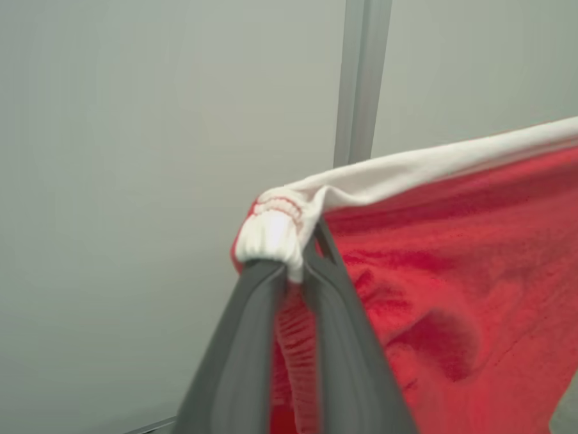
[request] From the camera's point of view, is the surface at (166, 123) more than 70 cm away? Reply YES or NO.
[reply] NO
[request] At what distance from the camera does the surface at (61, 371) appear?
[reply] 48.4 cm
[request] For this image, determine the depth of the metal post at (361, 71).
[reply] 41.5 cm
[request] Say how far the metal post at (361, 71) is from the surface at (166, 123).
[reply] 26.6 cm
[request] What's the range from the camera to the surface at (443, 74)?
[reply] 47.1 cm
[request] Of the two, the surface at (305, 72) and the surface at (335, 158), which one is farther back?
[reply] the surface at (335, 158)
